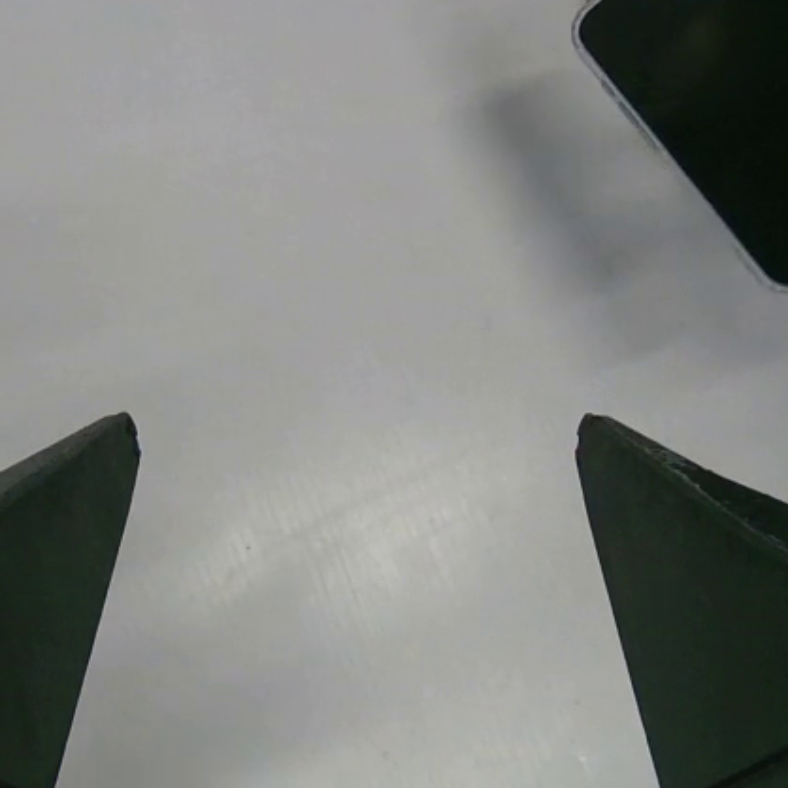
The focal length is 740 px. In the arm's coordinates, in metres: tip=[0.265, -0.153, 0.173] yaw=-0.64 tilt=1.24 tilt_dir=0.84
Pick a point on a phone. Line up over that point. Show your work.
Phone: at (705, 42)
Where the gripper would land: (260, 523)
Gap right in the image ≈ 0.155 m
Gap up in the image ≈ 0.179 m
Image right, in the arm's axes = (cos(yaw), sin(yaw)) = (cos(-0.64), sin(-0.64)) = (0.802, -0.597)
Image up, in the arm's axes = (-sin(yaw), cos(yaw)) = (0.597, 0.802)
Move = gap right * image right + gap up * image up = 0.155 * (0.802, -0.597) + 0.179 * (0.597, 0.802) = (0.231, 0.051) m
Goal = tip + move = (0.265, -0.153) + (0.231, 0.051) = (0.496, -0.102) m
Length of the move = sqrt(0.231^2 + 0.051^2) = 0.237 m
Lined up already (within 0.02 m)? 0.237 >= 0.02, so no
